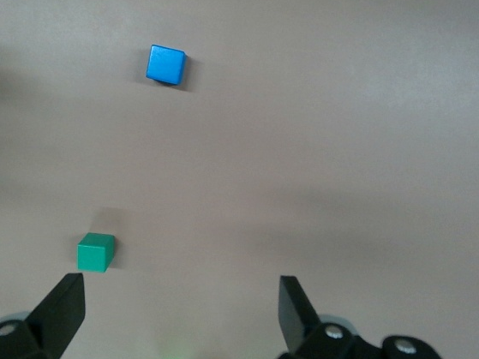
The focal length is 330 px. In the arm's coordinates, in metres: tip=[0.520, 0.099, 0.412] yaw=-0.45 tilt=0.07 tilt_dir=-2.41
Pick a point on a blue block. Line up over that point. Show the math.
Blue block: pixel (167, 61)
Going straight down, the gripper lands at: (204, 154)
Gap right in the picture ≈ -0.053 m
Gap up in the picture ≈ 0.150 m
Picture right, in the arm's axes = (cos(yaw), sin(yaw)) = (cos(-0.45), sin(-0.45)) = (0.900, -0.435)
Picture up, in the arm's axes = (-sin(yaw), cos(yaw)) = (0.435, 0.900)
Move = gap right · picture right + gap up · picture up = -0.053 · (0.900, -0.435) + 0.150 · (0.435, 0.900) = (0.018, 0.158) m
Goal = tip + move = (0.520, 0.099) + (0.018, 0.158) = (0.538, 0.257) m
Length of the move = √(0.018² + 0.158²) = 0.159 m
Lined up before the move (within 0.02 m)? 0.159 ≥ 0.02, so no
